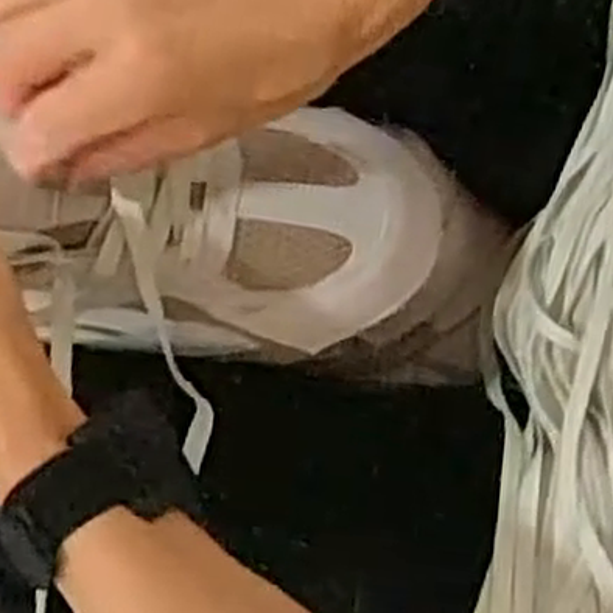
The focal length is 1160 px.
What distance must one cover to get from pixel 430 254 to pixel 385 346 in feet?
0.218

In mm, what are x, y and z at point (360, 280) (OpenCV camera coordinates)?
(21, -10, 452)

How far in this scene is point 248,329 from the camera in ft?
1.506

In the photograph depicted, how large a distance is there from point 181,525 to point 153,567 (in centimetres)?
2.3

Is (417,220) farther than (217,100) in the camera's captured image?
Yes

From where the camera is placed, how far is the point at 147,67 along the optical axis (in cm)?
34.0

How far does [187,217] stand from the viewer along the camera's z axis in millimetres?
441

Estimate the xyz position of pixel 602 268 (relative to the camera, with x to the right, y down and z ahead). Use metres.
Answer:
(0.116, -0.015, 0.445)

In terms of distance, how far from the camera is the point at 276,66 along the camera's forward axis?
36.0cm

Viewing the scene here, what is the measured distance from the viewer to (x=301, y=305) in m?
0.454

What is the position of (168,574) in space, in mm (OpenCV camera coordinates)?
(-38, 75, 329)

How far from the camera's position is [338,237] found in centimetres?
44.5

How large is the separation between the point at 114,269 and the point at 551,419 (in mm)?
175

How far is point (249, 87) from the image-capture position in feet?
1.184

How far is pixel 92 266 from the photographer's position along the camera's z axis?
42.6 centimetres

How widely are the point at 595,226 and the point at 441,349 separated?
0.324 ft

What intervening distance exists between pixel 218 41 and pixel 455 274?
19.6cm

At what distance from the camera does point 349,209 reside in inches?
17.52

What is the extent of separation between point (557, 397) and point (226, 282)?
0.136 metres

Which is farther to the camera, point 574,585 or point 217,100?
point 574,585

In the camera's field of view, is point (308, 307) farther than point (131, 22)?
Yes
